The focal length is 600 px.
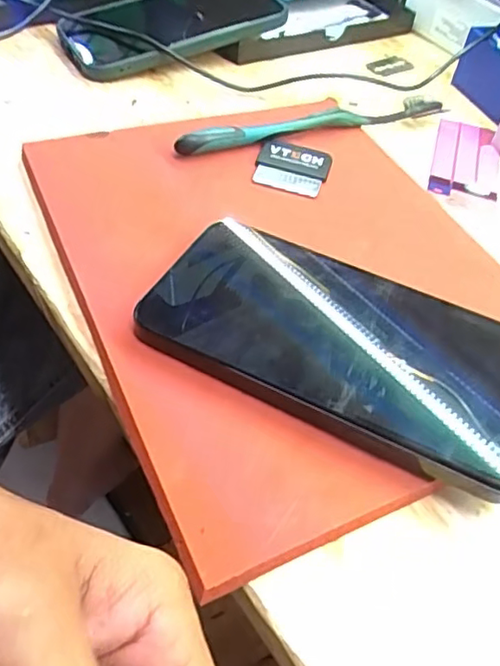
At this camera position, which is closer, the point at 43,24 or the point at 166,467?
the point at 166,467

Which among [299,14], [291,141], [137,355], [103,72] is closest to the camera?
[137,355]

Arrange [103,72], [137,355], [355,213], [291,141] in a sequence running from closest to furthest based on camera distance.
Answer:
[137,355] → [355,213] → [291,141] → [103,72]

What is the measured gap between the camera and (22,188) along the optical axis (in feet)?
0.992

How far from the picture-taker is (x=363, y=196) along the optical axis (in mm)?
316

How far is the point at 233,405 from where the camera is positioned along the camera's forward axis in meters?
0.230

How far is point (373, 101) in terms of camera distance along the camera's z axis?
38.9 centimetres

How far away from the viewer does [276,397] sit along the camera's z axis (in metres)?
0.223

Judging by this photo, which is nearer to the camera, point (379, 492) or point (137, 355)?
point (379, 492)

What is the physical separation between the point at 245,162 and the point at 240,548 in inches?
8.30

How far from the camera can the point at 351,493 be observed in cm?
20.9

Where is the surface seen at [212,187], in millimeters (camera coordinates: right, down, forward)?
(-19, -74, 305)

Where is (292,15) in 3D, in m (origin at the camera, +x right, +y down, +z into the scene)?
(0.035, -0.257, 0.477)

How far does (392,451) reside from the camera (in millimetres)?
211

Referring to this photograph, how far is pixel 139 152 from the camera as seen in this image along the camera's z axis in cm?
32.6

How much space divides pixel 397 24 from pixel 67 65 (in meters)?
0.255

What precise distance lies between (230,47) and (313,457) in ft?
0.997

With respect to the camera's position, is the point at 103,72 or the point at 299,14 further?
the point at 299,14

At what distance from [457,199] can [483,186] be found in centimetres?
2.4

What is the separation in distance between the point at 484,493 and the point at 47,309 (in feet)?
0.631

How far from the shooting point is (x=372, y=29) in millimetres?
449

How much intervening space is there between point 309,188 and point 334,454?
15.7 centimetres

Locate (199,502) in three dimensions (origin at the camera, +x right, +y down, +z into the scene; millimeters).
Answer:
(-17, 56, 202)
